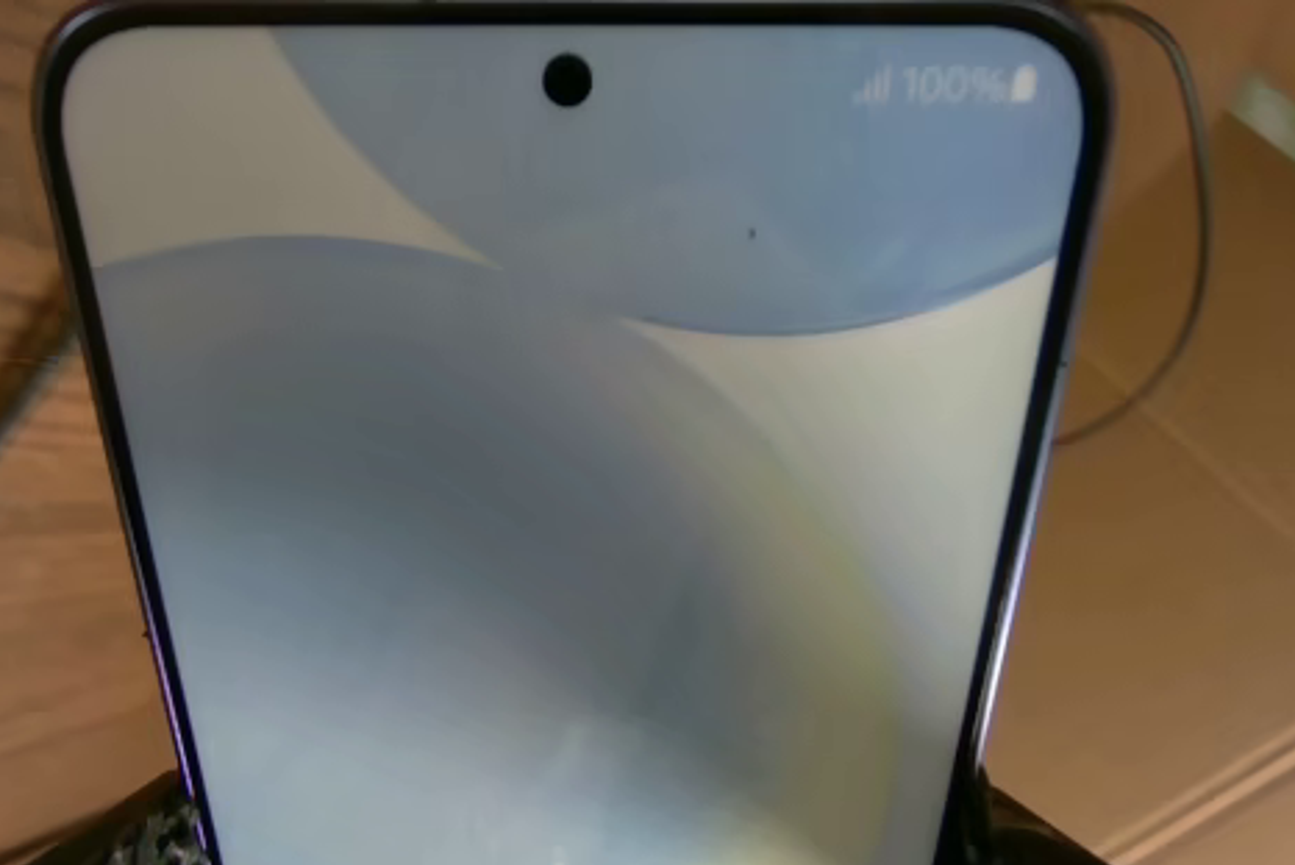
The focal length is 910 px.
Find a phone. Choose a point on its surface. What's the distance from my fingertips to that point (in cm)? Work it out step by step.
Where the fingertips would meet: at (585, 822), depth: about 9.5 cm
Phone: at (576, 287), depth: about 6.6 cm
Forward = object depth - fingertip depth = 6.6 - 9.5 = -2.9 cm
Right of the fingertips: about 0.0 cm
Down from the fingertips: about -4.9 cm
Distance = sqrt(forward^2 + right^2 + down^2) = sqrt((-2.9)^2 + 0.0^2 + (-4.9)^2) = 5.7 cm
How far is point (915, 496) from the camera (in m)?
0.07
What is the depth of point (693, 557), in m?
0.07
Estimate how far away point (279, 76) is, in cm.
6.1
